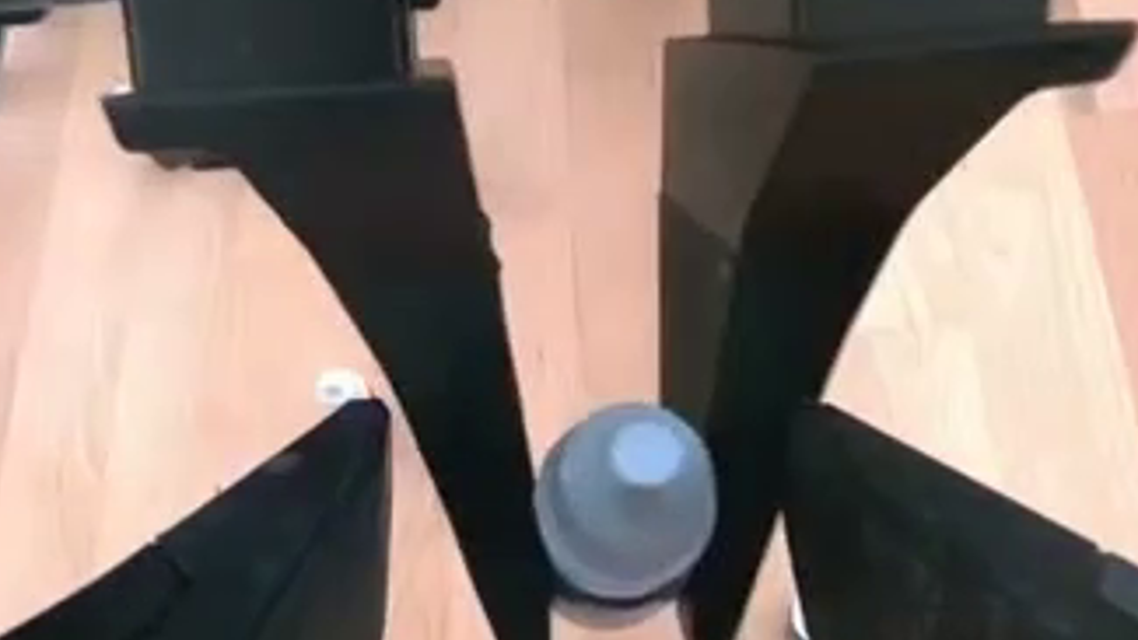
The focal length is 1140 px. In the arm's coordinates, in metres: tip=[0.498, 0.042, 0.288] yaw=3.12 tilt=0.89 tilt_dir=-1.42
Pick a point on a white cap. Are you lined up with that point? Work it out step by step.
White cap: at (628, 487)
Going straight down, the gripper lands at: (584, 489)
Offset right in the picture ≈ 0.004 m
Offset up in the picture ≈ -0.002 m
Picture right, in the arm's axes = (cos(yaw), sin(yaw)) = (cos(3.12), sin(3.12)) = (-1.000, 0.022)
Picture up, in the arm's axes = (-sin(yaw), cos(yaw)) = (-0.022, -1.000)
Move = offset right × picture right + offset up × picture up = 0.004 × (-1.000, 0.022) + (-0.002) × (-0.022, -1.000) = (-0.004, 0.002) m
Target = tip + move = (0.498, 0.042) + (-0.004, 0.002) = (0.494, 0.044) m
Distance to move = √((-0.004)² + 0.002²) = 0.004 m
Lined up (within 0.02 m)? 0.004 < 0.02, so yes
